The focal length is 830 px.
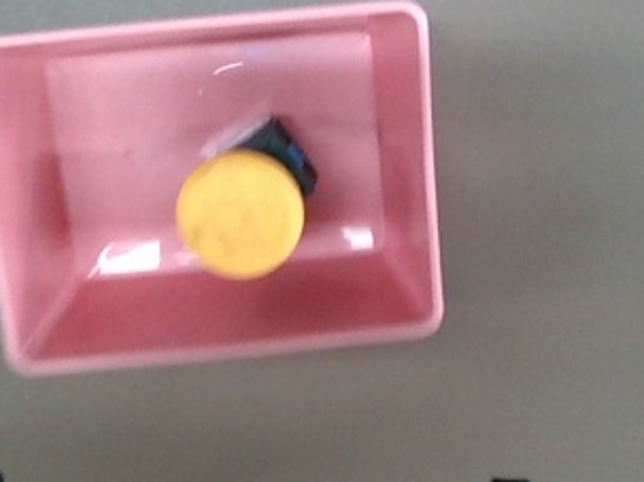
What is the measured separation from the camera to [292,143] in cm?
31.2

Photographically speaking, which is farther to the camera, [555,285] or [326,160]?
[555,285]

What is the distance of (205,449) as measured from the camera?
0.36 metres

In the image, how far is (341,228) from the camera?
33.7 centimetres

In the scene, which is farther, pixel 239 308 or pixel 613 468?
pixel 613 468

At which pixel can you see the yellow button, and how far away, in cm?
[239,217], 25.0 cm

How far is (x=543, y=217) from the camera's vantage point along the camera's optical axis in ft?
1.12

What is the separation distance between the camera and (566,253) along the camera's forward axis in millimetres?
348

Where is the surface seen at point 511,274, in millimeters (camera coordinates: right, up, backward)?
(79, -14, -348)

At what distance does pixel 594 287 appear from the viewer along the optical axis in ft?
1.16

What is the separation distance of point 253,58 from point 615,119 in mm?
149

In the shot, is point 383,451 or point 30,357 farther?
point 383,451

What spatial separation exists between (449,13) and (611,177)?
3.79 inches

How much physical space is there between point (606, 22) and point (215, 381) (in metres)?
0.22

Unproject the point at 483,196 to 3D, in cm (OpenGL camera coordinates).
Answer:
(6.6, 1.9, -33.8)

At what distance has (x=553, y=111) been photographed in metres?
0.33

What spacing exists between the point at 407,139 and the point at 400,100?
0.01m

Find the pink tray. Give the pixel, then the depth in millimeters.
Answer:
[113, 294], 323 millimeters

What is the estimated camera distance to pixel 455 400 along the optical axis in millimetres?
361
